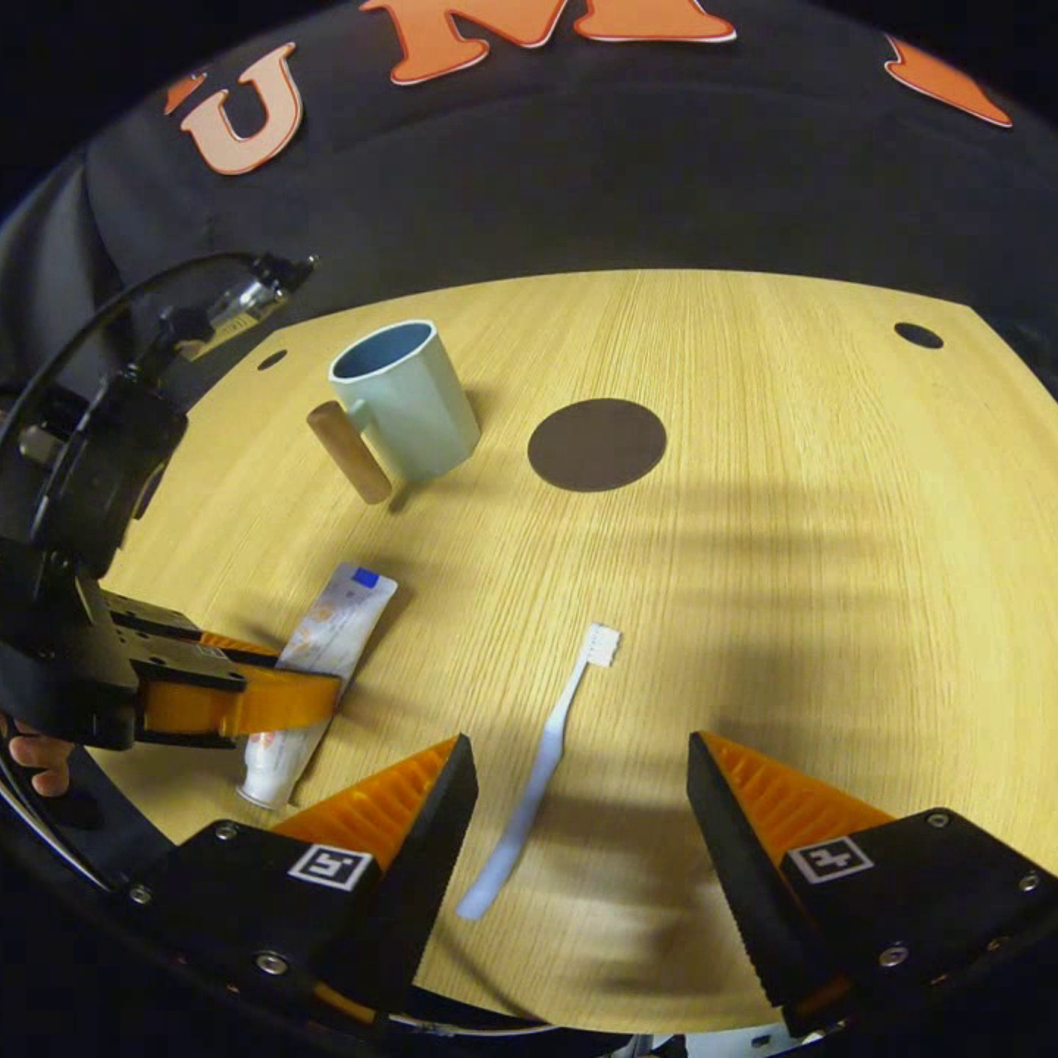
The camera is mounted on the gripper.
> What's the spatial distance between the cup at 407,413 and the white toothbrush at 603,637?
Straight line: 19.9 centimetres.
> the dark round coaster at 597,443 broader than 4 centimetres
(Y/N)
Y
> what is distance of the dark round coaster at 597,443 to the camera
Looks like 31.4 centimetres.
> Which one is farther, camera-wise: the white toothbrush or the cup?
Probably the cup.
